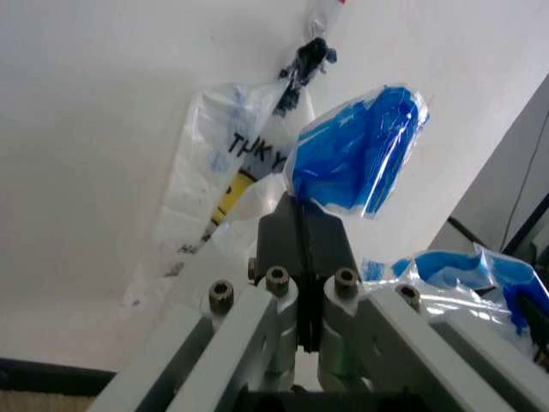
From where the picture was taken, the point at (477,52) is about 21 in away.
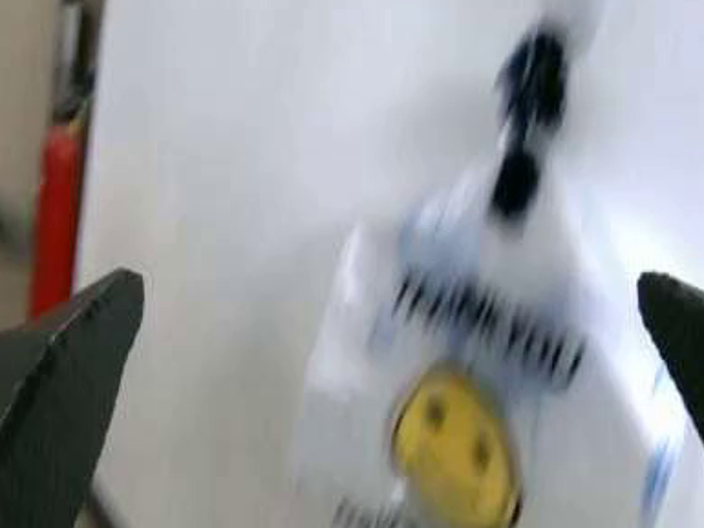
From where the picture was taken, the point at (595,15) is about 16 in away.
